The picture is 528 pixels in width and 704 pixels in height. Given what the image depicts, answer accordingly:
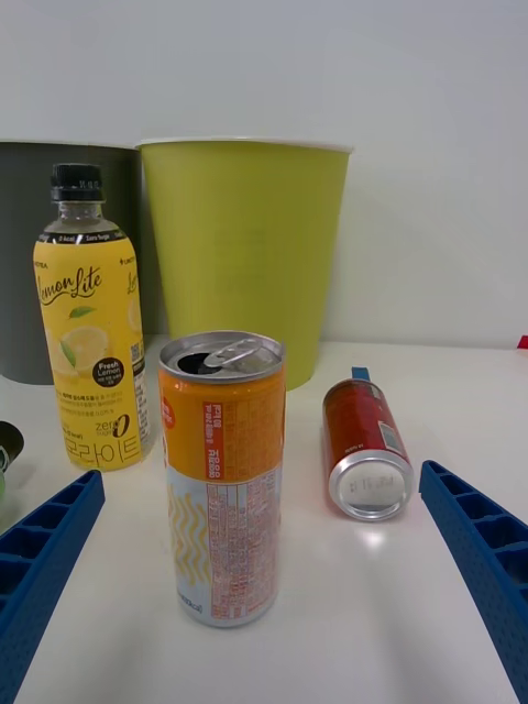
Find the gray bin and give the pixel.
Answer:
(28, 253)

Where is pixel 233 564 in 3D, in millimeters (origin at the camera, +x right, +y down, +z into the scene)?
(-13, 92, 187)

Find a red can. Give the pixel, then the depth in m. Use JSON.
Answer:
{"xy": [363, 449], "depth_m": 0.256}

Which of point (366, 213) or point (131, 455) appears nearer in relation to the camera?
point (131, 455)

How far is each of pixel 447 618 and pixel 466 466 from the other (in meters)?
0.139

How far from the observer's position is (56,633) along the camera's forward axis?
20.2 cm

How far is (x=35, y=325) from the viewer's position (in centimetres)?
41.1

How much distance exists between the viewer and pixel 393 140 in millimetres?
481

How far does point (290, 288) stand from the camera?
0.393 metres

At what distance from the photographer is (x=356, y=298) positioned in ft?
1.830

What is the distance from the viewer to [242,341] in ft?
0.608

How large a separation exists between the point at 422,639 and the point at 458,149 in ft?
1.582

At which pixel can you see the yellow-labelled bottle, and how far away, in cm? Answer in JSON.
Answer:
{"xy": [91, 319], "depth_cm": 27.0}

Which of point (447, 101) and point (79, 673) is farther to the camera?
point (447, 101)

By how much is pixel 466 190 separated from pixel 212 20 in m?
0.334

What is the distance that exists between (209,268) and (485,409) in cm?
29.2

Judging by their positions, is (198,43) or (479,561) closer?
(479,561)

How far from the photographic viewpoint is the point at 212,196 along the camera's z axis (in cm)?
34.6

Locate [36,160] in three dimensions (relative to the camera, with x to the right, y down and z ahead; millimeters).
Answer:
(-184, -157, 348)

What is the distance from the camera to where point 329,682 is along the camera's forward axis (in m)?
0.183
